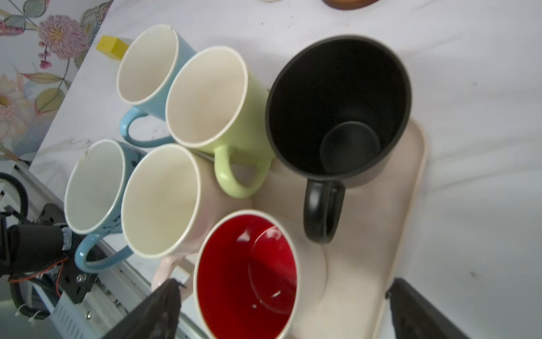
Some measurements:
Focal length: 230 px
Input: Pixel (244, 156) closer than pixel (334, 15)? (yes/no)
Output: Yes.
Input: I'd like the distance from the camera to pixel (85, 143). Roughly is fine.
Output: I'd say 44 cm.
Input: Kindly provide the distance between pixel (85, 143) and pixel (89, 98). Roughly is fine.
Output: Around 10 cm, point to point.
